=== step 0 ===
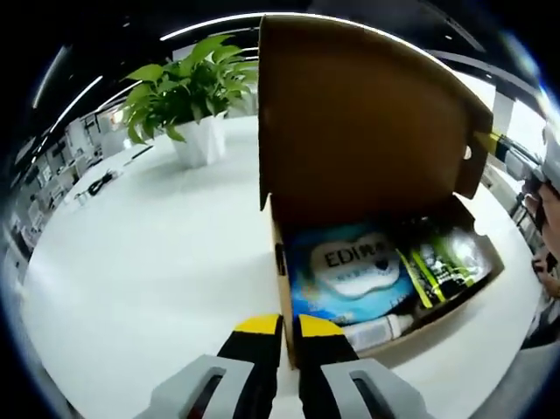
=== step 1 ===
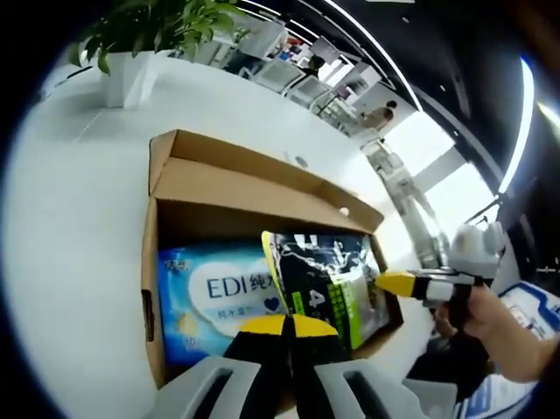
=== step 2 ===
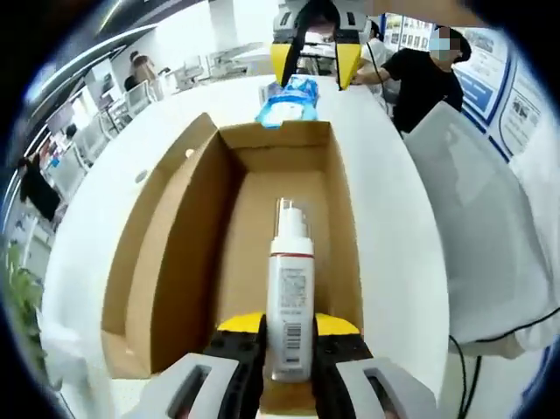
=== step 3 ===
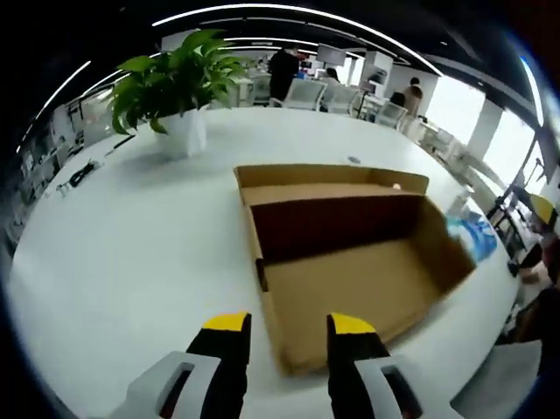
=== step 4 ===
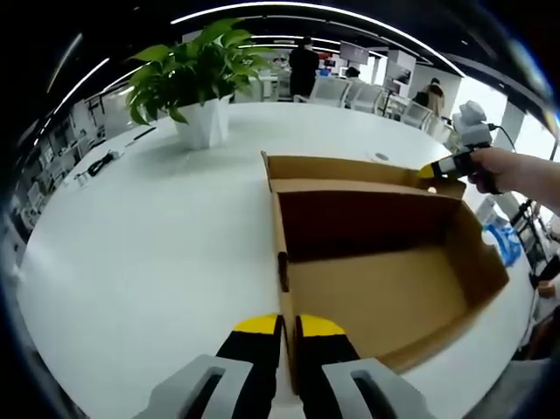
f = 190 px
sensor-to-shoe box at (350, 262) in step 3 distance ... 10 inches
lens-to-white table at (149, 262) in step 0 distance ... 9 inches
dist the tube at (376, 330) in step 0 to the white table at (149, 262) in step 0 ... 12 inches
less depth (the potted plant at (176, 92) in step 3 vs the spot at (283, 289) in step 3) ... the spot at (283, 289) in step 3
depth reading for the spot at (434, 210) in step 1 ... 132 inches
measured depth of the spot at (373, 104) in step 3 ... 113 inches
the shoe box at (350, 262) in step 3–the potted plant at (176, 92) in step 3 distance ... 18 inches
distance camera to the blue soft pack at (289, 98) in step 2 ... 15 inches
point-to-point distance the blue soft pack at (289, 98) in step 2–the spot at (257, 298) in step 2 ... 17 inches
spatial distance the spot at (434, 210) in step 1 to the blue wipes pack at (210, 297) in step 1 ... 188 inches
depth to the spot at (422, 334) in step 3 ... 7 inches
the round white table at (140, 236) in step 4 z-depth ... 9 inches
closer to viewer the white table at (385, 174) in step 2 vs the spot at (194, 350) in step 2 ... the spot at (194, 350) in step 2
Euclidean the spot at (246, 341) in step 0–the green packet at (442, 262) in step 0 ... 8 inches
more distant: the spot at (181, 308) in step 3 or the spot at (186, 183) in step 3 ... the spot at (186, 183) in step 3
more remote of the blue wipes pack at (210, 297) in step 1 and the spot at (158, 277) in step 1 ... the blue wipes pack at (210, 297) in step 1
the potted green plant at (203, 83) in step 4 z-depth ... 10 inches
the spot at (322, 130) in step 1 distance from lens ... 30 inches
